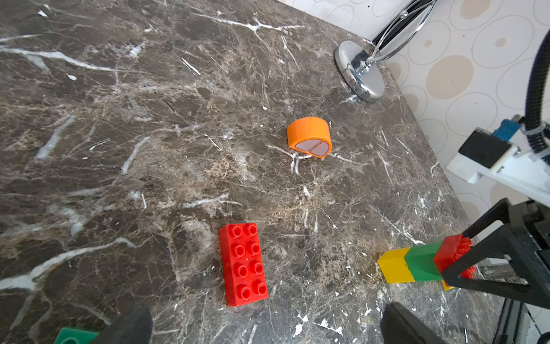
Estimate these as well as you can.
Camera distance of the point at 188,315 in centimetres? 17.6 cm.
Camera distance of the point at 539,95 in centimetres? 21.4 cm.
Camera distance of the point at 78,319 in centimetres? 13.9 cm.
Camera distance of the point at 345,334 in centimetres? 25.3 cm.
Camera distance of the point at 406,69 in centimetres? 75.6 cm.
Camera distance of the point at 439,335 in centimetres? 35.0 cm.
